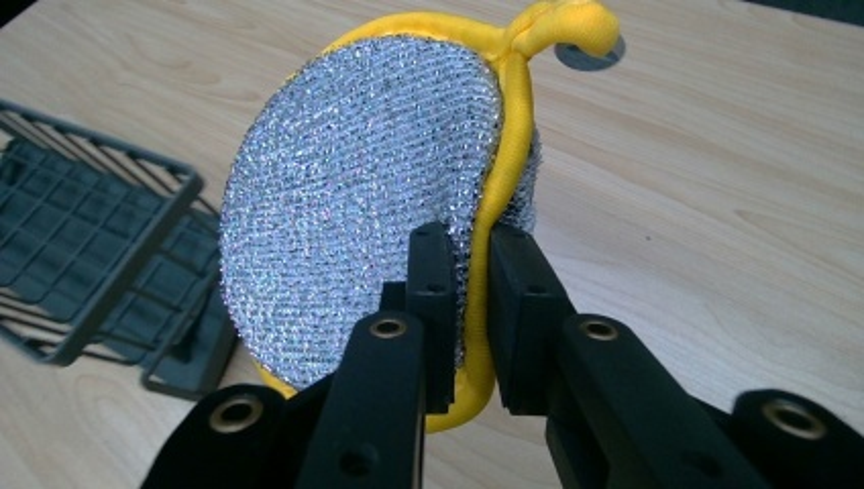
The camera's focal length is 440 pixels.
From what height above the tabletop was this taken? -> 240 mm
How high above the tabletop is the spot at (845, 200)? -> 0 mm
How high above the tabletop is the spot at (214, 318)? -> 27 mm
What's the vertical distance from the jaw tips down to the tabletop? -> 136 mm
